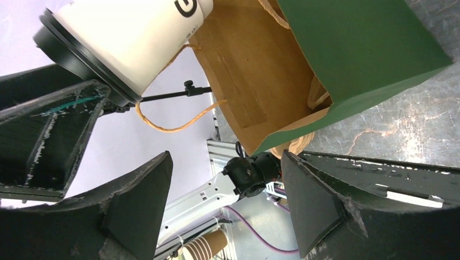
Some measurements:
<question>Do you need to move left to be aligned with the black lid at pixel (59,45)? (Y/N)</question>
<answer>Y.</answer>
<question>From the fingertips, how far forward (along the gripper axis) is the paper bag at pixel (372,53)? A rough figure will do.</question>
<answer>103 mm.</answer>
<question>Which way is the paper bag at pixel (372,53) from the fingertips, left or right, and how far? A rough figure will do.</question>
<answer>Right: 130 mm.</answer>
<question>How far forward is the black lid at pixel (59,45), measured from the fingertips along where the gripper points? A rough figure will do.</question>
<answer>56 mm.</answer>
